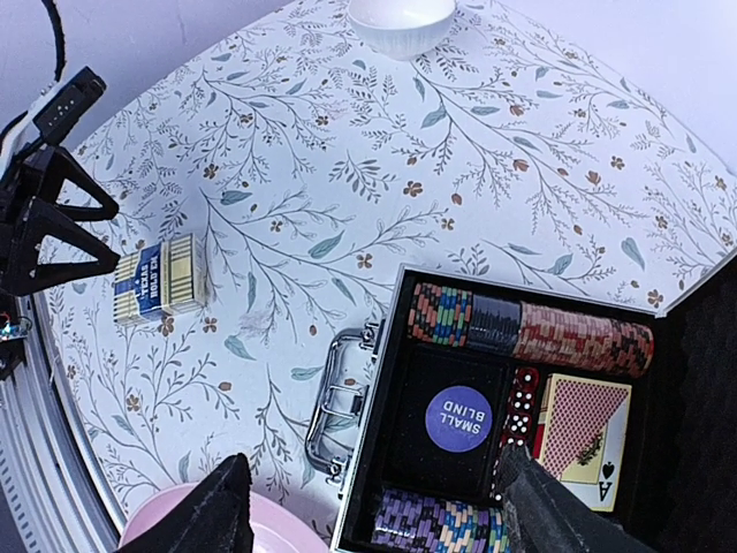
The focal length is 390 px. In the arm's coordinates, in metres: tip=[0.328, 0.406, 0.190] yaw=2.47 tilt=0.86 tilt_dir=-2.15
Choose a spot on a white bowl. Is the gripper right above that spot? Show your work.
White bowl: pixel (400, 29)
Where the gripper would land: (402, 450)
Error right in the picture ≈ 0.023 m
Error up in the picture ≈ 0.367 m
Picture right, in the arm's axes = (cos(yaw), sin(yaw)) = (cos(2.47), sin(2.47)) = (-0.783, 0.622)
Picture up, in the arm's axes = (-sin(yaw), cos(yaw)) = (-0.622, -0.783)
Move = error right * picture right + error up * picture up = 0.023 * (-0.783, 0.622) + 0.367 * (-0.622, -0.783) = (-0.246, -0.273) m
Target = tip + move = (0.328, 0.406) + (-0.246, -0.273) = (0.082, 0.133) m
Distance to move = sqrt((-0.246)^2 + (-0.273)^2) = 0.367 m
Lined up (within 0.02 m)? 0.367 >= 0.02, so no
